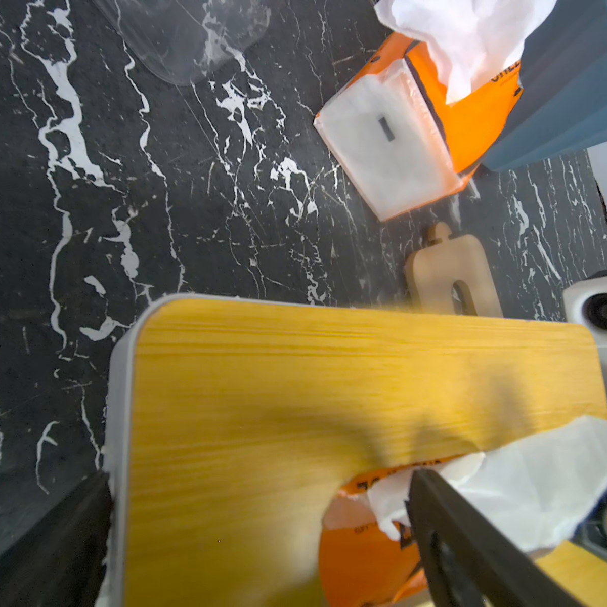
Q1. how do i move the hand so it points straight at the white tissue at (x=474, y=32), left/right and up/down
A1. Right 131 millimeters, up 131 millimeters

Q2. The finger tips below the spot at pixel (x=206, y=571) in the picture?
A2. No

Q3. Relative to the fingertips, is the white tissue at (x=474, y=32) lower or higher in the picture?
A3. Higher

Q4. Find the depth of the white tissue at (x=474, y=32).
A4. 212 millimeters

